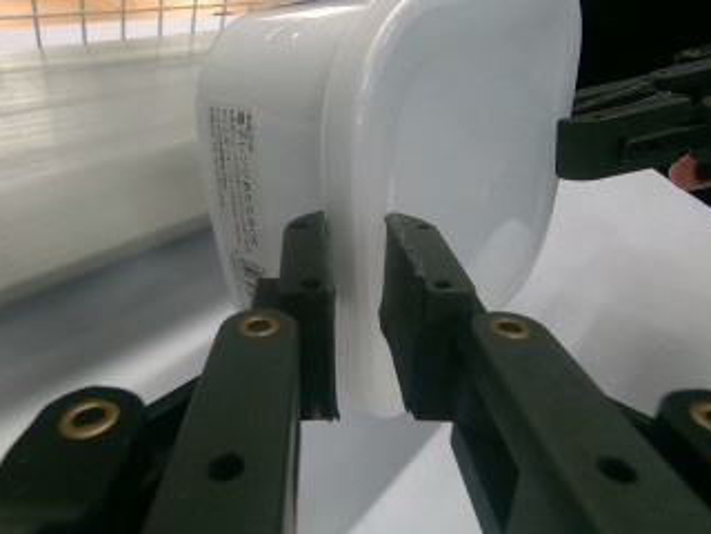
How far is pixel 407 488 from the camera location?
0.641 feet

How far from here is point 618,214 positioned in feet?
1.35

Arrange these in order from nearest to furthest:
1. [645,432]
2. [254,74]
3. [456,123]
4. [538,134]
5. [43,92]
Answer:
[645,432] → [254,74] → [456,123] → [538,134] → [43,92]

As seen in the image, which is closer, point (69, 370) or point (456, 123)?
point (456, 123)

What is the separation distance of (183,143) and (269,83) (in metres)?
0.15

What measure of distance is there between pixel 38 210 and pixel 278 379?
190mm

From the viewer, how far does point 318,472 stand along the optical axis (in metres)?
0.19

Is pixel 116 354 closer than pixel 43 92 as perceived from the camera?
Yes

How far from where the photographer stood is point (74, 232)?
19.7 centimetres

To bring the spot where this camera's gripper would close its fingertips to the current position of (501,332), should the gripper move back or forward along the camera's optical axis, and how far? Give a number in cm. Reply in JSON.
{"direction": "back", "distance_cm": 3.6}

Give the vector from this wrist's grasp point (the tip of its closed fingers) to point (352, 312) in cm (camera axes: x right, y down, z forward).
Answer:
(-0.4, 0.9, 0.7)

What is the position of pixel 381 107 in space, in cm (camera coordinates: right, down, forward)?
(0.5, -3.4, 10.3)

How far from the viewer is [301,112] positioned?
4.52 inches

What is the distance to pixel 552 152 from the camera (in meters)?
0.18

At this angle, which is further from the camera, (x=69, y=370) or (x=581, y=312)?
(x=581, y=312)

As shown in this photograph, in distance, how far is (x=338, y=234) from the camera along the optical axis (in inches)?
4.43

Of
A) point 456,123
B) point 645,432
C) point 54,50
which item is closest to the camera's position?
point 645,432

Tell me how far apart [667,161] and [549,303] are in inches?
5.57

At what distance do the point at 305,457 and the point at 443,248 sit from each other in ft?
0.41

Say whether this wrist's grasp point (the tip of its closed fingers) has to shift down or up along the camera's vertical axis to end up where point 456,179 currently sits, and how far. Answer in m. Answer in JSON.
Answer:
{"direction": "up", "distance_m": 0.031}

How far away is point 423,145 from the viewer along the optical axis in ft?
0.46

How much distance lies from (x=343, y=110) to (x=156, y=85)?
22.8 cm

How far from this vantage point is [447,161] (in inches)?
6.07

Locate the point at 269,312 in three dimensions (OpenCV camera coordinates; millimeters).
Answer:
(-14, 7, 78)

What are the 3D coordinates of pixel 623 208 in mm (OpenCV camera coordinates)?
(225, -50, 421)

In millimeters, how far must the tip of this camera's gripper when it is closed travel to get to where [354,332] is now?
17

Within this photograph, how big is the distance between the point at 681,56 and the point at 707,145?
61mm
